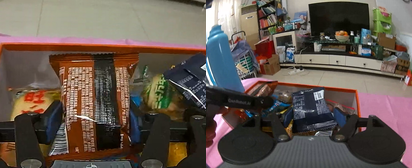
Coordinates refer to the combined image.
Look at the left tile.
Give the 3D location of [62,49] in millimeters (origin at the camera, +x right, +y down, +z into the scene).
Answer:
(-39, -34, 195)

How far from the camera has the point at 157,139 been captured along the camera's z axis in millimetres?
81

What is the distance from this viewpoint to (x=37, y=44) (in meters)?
0.186

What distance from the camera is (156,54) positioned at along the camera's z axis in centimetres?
22.2

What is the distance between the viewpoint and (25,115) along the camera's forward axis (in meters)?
0.098

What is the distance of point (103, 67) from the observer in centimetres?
14.3

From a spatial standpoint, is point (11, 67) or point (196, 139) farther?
point (11, 67)

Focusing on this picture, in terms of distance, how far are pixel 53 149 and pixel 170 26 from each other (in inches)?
50.09

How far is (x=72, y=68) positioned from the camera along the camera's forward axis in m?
0.142

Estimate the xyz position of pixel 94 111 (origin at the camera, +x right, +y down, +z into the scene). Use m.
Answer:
(-0.005, 0.017, 0.126)

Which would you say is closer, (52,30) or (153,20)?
(52,30)

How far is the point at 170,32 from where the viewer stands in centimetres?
119.0

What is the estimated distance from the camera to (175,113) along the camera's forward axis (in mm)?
183

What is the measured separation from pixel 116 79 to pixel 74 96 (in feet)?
0.099

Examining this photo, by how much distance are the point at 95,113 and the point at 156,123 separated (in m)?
0.043

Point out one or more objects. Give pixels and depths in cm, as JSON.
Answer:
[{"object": "brown snack packet", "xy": [95, 96], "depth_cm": 13.1}]

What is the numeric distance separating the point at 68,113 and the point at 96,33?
3.137ft

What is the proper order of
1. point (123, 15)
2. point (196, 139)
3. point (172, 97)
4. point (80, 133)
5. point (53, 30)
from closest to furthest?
point (196, 139) < point (80, 133) < point (172, 97) < point (53, 30) < point (123, 15)
